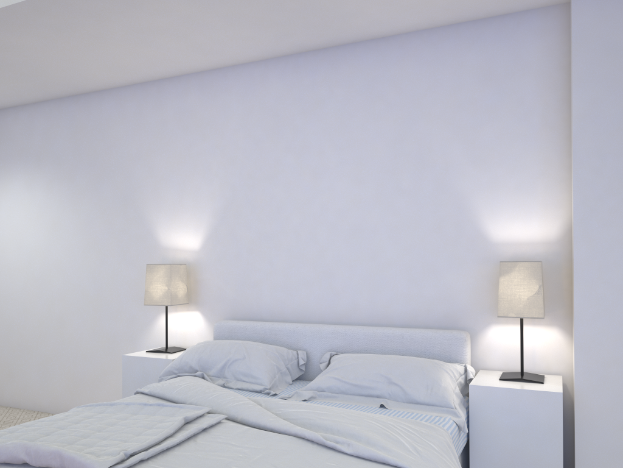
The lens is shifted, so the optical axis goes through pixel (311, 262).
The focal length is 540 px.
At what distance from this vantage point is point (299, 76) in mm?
3388

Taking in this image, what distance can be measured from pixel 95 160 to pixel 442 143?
2.63 meters

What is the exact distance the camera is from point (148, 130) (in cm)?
389

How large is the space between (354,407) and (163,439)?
946mm

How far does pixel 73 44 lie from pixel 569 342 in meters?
3.28

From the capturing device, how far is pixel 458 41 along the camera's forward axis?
298 centimetres

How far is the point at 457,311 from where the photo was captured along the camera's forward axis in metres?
2.97

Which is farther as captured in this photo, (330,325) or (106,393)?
(106,393)

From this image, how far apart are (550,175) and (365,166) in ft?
3.33

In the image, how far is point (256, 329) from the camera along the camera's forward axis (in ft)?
10.9

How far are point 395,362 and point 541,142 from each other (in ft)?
4.49

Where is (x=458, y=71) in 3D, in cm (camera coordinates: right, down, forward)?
(81, -106, 298)

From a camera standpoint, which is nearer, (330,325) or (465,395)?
(465,395)

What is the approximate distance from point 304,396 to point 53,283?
2.65 metres

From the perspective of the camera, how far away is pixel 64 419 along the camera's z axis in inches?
86.6

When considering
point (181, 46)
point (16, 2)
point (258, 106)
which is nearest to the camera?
point (16, 2)

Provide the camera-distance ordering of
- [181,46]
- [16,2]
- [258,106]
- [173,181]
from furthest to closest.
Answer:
[173,181] → [258,106] → [181,46] → [16,2]

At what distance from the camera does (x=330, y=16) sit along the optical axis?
2.90 meters

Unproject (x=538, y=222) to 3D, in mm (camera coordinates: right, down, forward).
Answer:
(1182, -209, 2803)

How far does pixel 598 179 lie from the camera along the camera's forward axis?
2.42 meters

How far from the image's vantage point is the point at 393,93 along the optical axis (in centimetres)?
313

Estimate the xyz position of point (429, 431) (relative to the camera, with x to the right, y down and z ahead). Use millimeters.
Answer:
(458, 652, 2085)

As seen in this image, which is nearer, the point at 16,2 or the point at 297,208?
the point at 16,2
